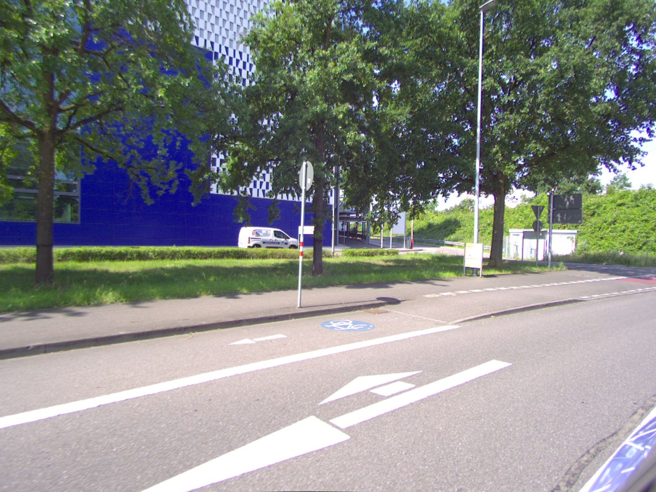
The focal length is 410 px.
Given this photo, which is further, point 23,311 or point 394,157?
point 394,157

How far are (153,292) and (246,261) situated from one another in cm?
1133

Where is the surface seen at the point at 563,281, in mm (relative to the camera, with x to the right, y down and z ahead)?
(8672, 1272, 15382)

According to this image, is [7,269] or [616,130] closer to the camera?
[7,269]

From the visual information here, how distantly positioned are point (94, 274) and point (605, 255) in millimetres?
31569

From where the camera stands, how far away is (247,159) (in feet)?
56.6

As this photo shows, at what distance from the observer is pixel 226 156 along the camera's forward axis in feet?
66.3

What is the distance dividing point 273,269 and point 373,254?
12.7m

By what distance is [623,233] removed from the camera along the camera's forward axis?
35437 mm

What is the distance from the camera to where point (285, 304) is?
8.60 meters

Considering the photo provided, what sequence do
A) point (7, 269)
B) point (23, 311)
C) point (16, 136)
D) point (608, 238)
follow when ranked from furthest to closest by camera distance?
1. point (608, 238)
2. point (7, 269)
3. point (16, 136)
4. point (23, 311)

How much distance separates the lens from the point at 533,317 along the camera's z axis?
28.1 ft

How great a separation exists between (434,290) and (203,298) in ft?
20.3

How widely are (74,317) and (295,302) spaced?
13.7ft

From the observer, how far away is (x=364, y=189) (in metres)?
20.2

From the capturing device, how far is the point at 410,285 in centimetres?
1222

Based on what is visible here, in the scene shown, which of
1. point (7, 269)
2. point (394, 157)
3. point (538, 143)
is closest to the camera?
point (7, 269)

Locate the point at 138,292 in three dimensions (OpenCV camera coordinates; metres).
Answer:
(-4.19, 0.99, 8.84)

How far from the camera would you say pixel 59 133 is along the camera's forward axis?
10.6 metres

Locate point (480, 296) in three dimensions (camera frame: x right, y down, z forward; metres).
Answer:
(3.91, 1.25, 10.67)

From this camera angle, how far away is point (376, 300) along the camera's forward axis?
953 cm

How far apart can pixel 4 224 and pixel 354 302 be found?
27.9 meters

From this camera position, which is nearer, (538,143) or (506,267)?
(538,143)
